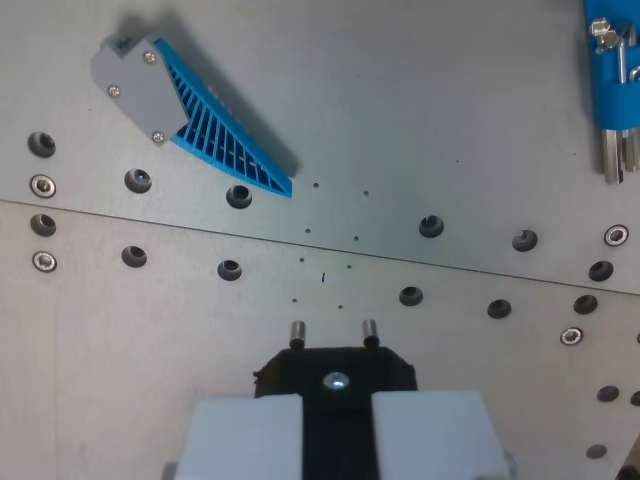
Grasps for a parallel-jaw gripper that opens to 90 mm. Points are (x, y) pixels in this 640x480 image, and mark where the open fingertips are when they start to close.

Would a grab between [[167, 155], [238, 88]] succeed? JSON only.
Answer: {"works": true}

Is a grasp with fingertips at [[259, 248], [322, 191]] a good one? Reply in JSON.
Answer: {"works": false, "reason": "misses"}

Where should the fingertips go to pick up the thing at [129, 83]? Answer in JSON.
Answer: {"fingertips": [[165, 153], [235, 92]]}

